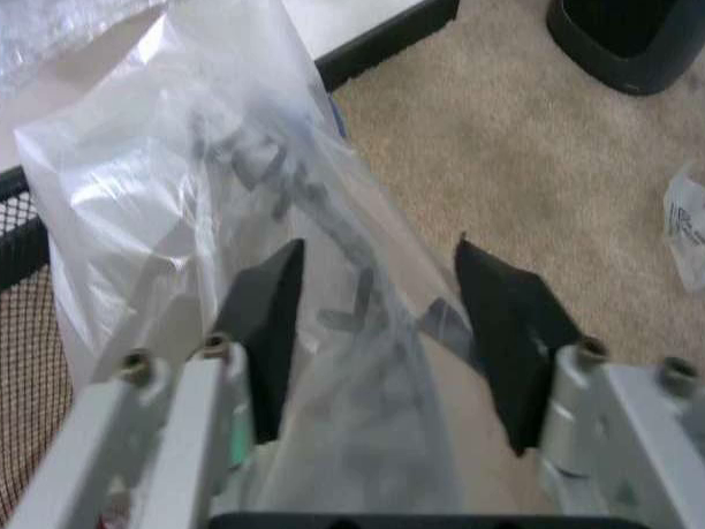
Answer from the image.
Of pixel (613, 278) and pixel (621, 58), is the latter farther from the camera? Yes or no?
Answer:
yes
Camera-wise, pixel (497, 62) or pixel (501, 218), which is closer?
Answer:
I'd say pixel (501, 218).
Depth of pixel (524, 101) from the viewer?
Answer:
I'd say 59.1 centimeters.
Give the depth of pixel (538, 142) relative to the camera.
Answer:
55.6 centimeters from the camera.
